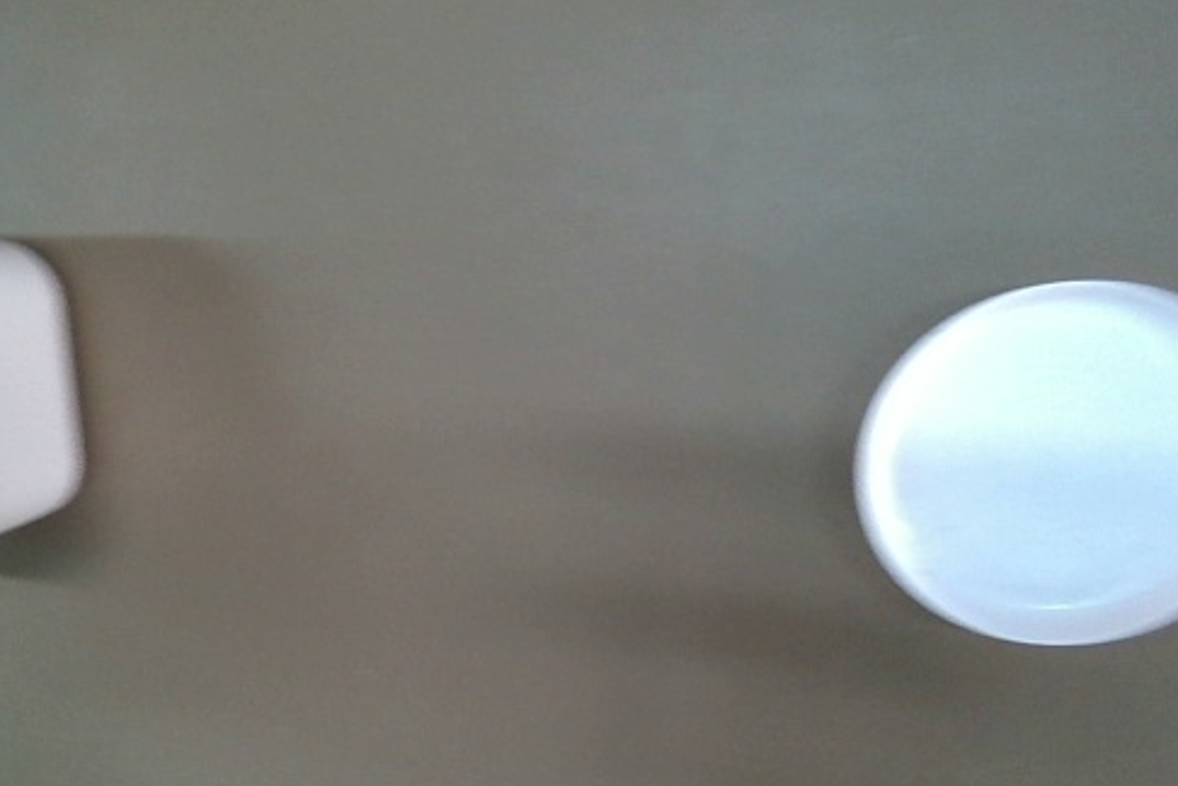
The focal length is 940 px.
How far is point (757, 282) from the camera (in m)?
0.508
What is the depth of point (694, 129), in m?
0.500
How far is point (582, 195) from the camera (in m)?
0.527
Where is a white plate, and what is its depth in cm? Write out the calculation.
Pixel: (1060, 471)
Opposite edges: (1061, 285), (1061, 644)
Apparent span = 644 - 285 = 359 px
Actual span: about 18.2 cm
Distance from the camera = focal length * actual span / apparent span = 940 * 18.2 / 359 = 47.7 cm
